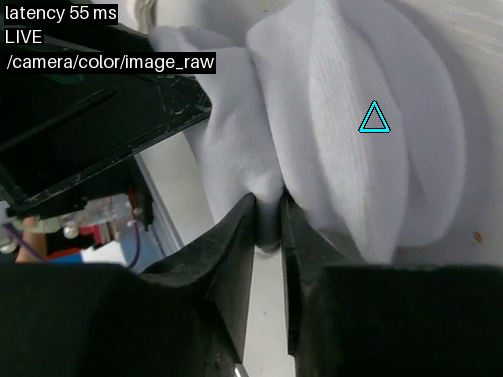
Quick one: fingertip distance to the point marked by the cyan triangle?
approx. 71 mm
